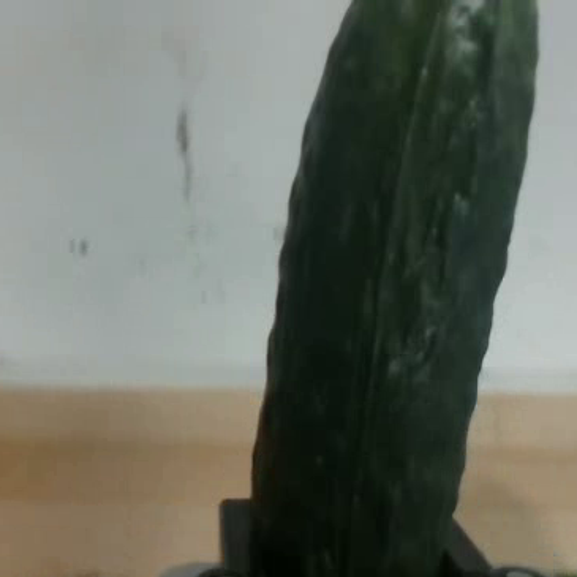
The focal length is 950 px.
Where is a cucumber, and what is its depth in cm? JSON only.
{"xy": [407, 182], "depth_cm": 12.6}
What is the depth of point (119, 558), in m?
0.341
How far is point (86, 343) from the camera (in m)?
0.371
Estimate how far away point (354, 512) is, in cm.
13.8
